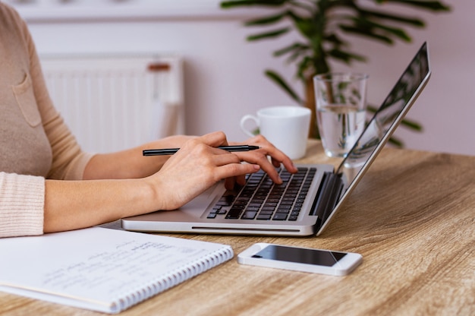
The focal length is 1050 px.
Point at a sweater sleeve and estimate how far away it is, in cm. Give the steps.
Pixel: (55, 124)
Edges: (20, 20), (73, 179)
Span in pixels = sqrt((73 - 20)**2 + (179 - 20)**2) = 168 px
True span ~ 24.3 cm
Depth = focal length * true span / span in pixels = 1050 * 24.3 / 168 = 151.9 cm
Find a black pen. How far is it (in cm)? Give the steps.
Pixel: (175, 150)
Edges: (142, 153), (259, 146)
Span in pixels = sqrt((259 - 142)**2 + (153 - 146)**2) = 117 px
True span ~ 14.4 cm
Depth = focal length * true span / span in pixels = 1050 * 14.4 / 117 = 129.2 cm
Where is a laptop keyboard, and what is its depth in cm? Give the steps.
Pixel: (266, 197)
Edges: (207, 216), (310, 184)
Span in pixels = sqrt((310 - 207)**2 + (216 - 184)**2) = 108 px
True span ~ 12.5 cm
Depth = focal length * true span / span in pixels = 1050 * 12.5 / 108 = 121.5 cm
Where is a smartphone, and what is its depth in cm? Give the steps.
Pixel: (300, 259)
Edges: (239, 254), (359, 263)
Span in pixels = sqrt((359 - 239)**2 + (263 - 254)**2) = 120 px
True span ~ 12.0 cm
Depth = focal length * true span / span in pixels = 1050 * 12.0 / 120 = 105.0 cm
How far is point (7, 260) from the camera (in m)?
1.053
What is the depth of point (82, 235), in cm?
112.7
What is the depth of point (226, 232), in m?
1.133
